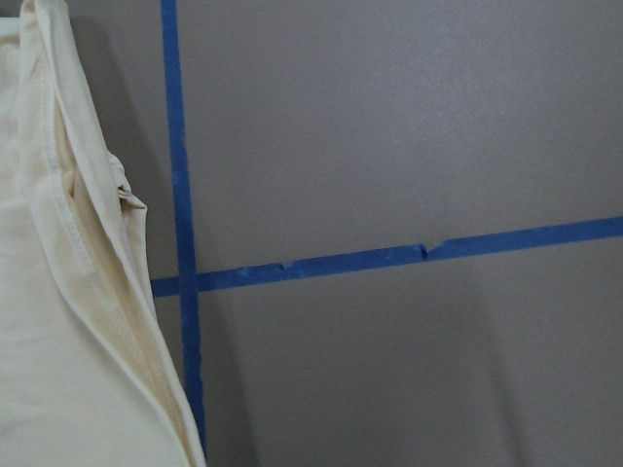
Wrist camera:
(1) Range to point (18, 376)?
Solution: About 23.5 cm
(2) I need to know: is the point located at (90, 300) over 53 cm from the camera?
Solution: No
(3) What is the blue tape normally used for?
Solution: It is normally used for marking lines or masking off areas on a surface.
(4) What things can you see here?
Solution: Cream fabric, blue tape, a grey surface
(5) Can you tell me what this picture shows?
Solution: A cream-coloured cloth with folded edges lies at the left of a grey surface marked with crossing strips of blue tape.
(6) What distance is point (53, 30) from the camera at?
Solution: About 27.3 cm
